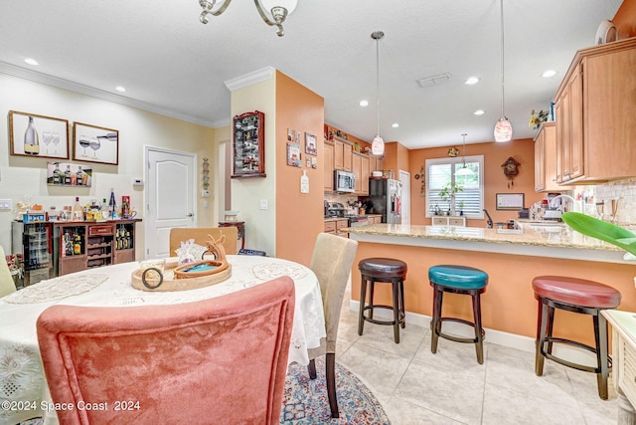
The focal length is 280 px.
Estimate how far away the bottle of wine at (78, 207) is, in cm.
346.3
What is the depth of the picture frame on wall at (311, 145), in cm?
376.8
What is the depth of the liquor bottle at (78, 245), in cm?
330.1
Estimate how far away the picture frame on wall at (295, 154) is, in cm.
343.4
